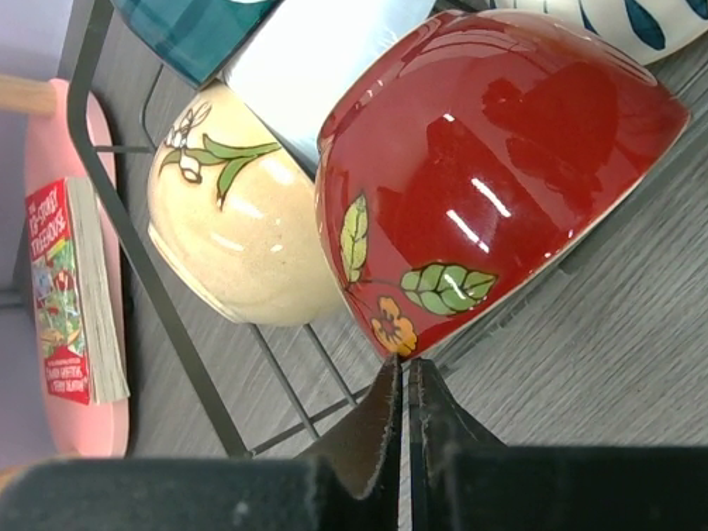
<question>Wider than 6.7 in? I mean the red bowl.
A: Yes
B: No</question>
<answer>B</answer>
